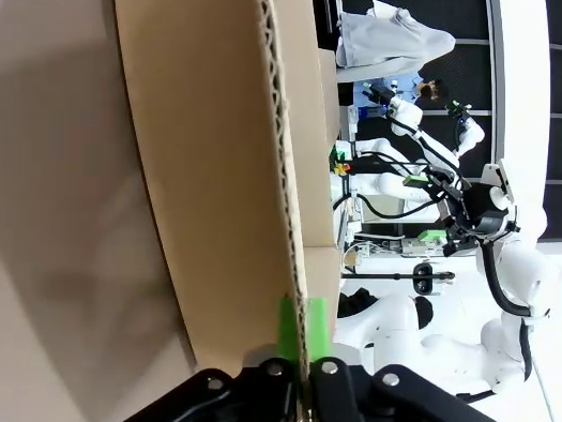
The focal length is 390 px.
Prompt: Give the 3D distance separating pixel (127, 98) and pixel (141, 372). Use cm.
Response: My estimate is 17.1 centimeters.

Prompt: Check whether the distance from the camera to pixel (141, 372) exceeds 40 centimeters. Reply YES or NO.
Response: NO

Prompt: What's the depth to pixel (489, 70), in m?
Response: About 3.916 meters.

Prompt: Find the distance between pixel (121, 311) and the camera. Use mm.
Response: Looks like 210 millimeters.

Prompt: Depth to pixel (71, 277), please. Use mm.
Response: I'd estimate 174 millimeters.

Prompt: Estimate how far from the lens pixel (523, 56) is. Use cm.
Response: The camera is 358.5 centimeters from pixel (523, 56).

